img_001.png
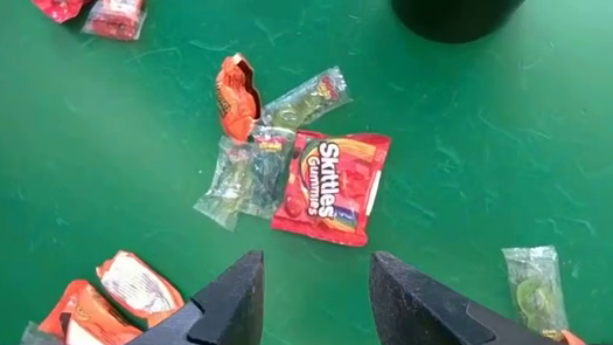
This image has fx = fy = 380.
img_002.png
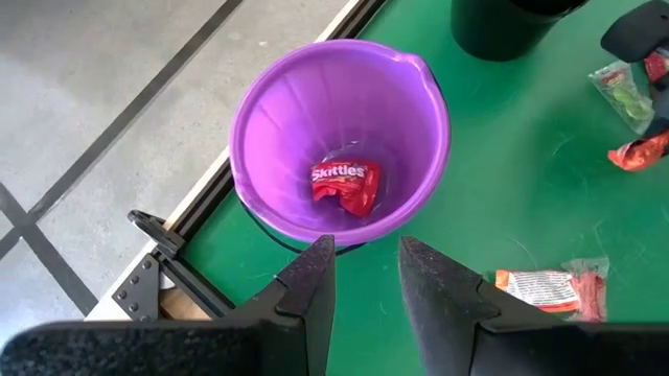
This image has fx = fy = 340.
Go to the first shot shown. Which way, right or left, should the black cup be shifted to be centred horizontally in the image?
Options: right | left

left

